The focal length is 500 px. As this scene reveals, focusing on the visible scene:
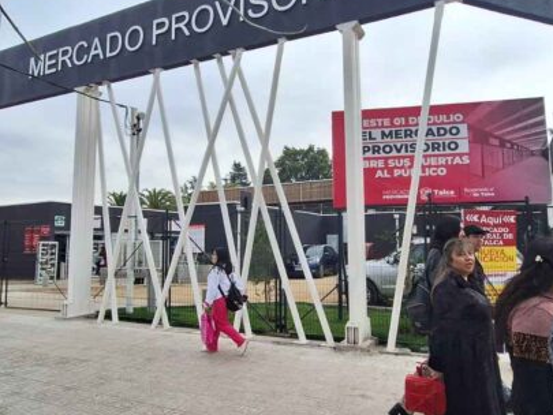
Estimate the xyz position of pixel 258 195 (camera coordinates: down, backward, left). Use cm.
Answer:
(-19, -804, 28)

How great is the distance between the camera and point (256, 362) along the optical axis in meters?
6.40

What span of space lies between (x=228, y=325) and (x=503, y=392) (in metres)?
4.23

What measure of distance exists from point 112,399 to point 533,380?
161 inches

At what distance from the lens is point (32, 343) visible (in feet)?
26.2

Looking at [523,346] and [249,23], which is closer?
[523,346]

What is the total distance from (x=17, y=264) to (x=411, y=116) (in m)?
19.7

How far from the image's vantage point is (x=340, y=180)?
1545cm

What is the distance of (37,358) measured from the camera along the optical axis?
695cm

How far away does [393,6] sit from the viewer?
22.1 feet

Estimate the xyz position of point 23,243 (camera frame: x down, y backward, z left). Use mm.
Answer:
(1722, -24522, 12071)

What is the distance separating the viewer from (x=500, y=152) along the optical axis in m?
15.0

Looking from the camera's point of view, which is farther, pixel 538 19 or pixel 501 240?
pixel 501 240

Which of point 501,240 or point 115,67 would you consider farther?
point 115,67

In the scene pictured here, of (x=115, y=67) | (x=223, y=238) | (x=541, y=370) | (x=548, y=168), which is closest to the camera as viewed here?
(x=541, y=370)

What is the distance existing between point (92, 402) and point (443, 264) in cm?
376

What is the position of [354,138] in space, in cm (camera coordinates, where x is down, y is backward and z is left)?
(-98, -706, -111)

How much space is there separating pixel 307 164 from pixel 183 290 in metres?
33.3

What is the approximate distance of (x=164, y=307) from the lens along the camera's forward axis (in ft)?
29.8

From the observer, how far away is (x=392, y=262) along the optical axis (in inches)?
454

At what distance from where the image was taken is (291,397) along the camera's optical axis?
16.3 feet

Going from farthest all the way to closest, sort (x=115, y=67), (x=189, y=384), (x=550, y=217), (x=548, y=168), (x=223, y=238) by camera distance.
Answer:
(x=223, y=238)
(x=548, y=168)
(x=550, y=217)
(x=115, y=67)
(x=189, y=384)

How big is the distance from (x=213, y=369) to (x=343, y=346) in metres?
1.90
